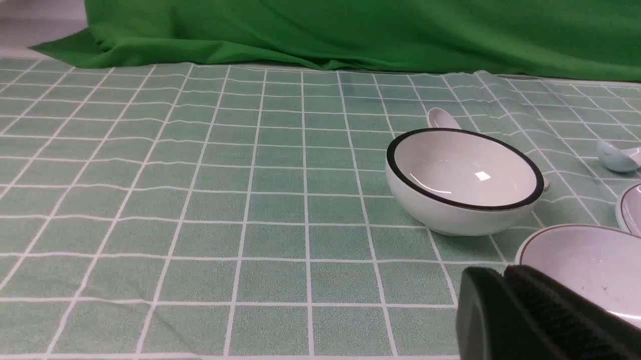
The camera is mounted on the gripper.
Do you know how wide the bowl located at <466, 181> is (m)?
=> 0.109 m
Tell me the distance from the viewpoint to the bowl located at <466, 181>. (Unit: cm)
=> 37.6 cm
